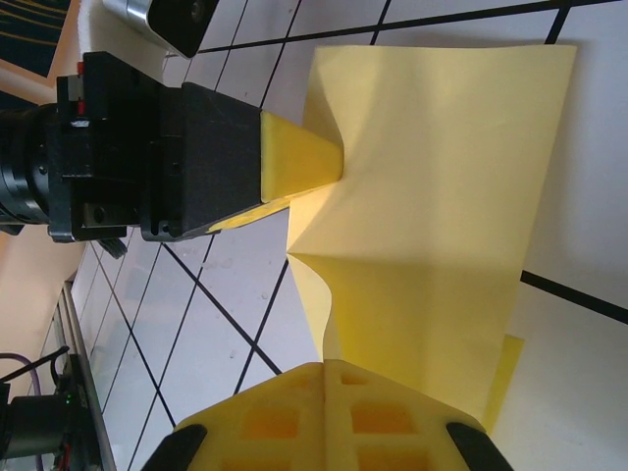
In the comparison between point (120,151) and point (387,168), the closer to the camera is point (120,151).
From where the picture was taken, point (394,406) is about 7 cm away.
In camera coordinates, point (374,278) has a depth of 16 cm.
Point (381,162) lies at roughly 17 cm from the camera.
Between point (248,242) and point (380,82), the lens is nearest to point (380,82).
